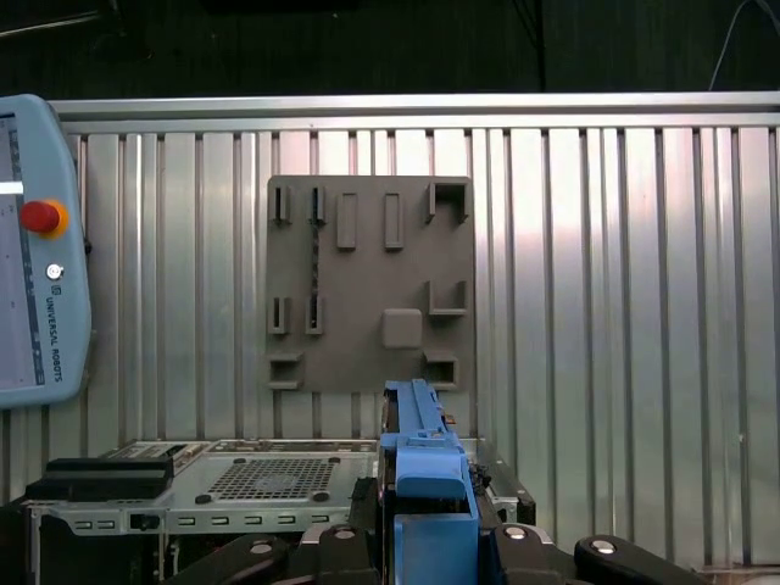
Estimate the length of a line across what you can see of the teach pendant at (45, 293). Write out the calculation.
Real size ≈ 28.7 cm
Opposite edges: (45, 101), (45, 404)
Apparent size = 404 - 101 = 303 px
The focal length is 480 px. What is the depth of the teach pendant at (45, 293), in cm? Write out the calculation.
Depth = focal length · real size / apparent size = 480 · 28.7 / 303 = 45.5 cm
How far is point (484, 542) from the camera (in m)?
0.12
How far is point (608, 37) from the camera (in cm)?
132.6
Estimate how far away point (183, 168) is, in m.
0.49
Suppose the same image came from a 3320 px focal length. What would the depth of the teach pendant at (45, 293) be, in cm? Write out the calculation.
Depth = focal length · real size / apparent size = 3320 · 28.7 / 303 = 314.5 cm
